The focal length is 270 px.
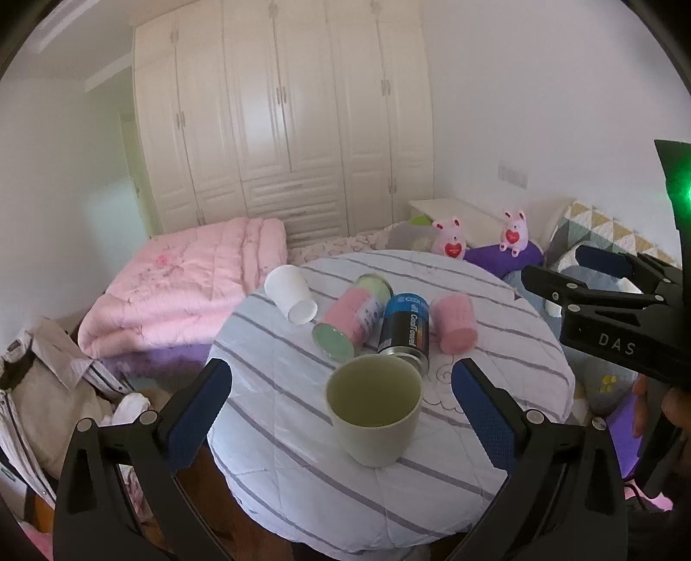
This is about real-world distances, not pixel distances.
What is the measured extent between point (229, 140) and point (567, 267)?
2125 millimetres

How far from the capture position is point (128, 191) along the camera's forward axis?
93.70 inches

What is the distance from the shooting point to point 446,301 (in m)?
0.348

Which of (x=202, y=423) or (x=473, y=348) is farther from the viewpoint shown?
(x=473, y=348)

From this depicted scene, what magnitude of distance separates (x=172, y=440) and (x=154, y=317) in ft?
3.236

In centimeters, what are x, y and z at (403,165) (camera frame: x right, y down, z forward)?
(52.0, -97.1, 197.6)

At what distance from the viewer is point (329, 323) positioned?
12.74 inches

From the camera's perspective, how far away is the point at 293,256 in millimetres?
1631

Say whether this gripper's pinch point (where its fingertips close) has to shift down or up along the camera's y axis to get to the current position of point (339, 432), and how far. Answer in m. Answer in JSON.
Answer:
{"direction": "down", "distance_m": 0.085}

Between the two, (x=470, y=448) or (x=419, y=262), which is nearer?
(x=470, y=448)

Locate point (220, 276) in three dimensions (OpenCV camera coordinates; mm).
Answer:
(-459, -28, 956)

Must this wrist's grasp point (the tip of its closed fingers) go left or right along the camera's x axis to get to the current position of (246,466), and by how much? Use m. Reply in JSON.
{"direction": "left", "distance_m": 0.098}

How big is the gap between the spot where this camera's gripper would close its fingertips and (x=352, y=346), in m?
0.194

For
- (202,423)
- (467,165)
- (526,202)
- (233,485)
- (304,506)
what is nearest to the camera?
(202,423)

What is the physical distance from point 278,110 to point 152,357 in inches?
69.40

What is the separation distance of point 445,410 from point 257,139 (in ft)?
6.596

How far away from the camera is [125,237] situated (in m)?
2.352

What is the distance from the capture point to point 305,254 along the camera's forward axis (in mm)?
1645

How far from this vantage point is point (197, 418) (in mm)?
72

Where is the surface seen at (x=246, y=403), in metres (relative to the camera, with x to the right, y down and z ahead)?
(-0.116, 0.149, 0.294)

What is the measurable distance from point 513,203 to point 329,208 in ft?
4.458

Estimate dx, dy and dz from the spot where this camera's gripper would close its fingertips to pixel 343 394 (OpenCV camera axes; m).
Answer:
(0.004, 0.063, 0.092)

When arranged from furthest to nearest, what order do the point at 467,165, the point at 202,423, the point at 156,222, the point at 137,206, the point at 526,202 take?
the point at 137,206 > the point at 156,222 > the point at 467,165 > the point at 526,202 > the point at 202,423

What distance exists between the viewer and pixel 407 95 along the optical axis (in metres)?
1.665

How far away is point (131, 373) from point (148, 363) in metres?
0.151

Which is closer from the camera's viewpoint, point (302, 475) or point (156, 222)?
point (302, 475)

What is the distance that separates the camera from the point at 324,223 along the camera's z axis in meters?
2.111
